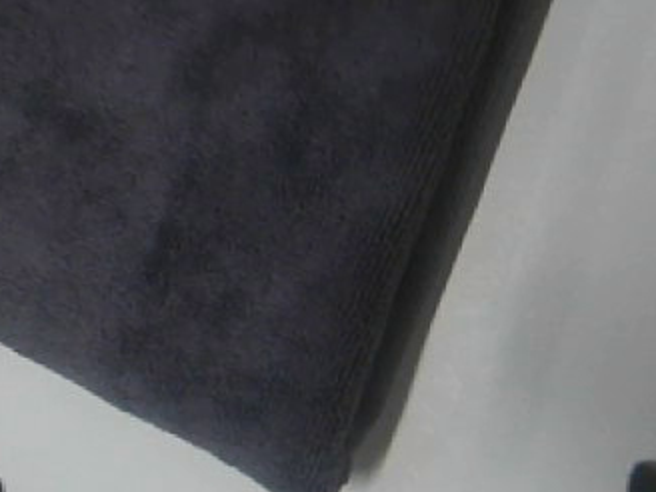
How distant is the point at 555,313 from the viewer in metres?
0.200

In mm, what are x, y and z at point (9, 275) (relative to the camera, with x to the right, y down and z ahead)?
(-75, 7, 235)

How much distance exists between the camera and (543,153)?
201mm

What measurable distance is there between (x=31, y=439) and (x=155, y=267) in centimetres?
7.0

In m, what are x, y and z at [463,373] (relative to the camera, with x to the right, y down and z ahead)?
(0.028, 0.026, 0.208)

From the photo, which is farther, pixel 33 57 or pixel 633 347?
pixel 33 57

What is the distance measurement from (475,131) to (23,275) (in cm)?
10.9

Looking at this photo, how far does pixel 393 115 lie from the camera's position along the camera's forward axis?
0.194 metres

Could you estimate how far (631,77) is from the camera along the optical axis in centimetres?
19.4

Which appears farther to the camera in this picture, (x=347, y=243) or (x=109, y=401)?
(x=109, y=401)

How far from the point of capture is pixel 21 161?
0.232 meters

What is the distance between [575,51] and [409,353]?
0.069 metres

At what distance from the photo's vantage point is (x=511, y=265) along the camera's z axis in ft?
0.667

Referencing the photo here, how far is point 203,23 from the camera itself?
0.693 ft

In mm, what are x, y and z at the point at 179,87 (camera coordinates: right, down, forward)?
(-32, -34, 214)

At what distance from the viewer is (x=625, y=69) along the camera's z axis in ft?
0.639

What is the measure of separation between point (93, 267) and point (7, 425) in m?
0.062

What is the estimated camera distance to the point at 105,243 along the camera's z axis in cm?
22.3

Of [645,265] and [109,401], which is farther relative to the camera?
[109,401]

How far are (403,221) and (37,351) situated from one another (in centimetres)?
9.9

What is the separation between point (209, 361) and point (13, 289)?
0.187 feet
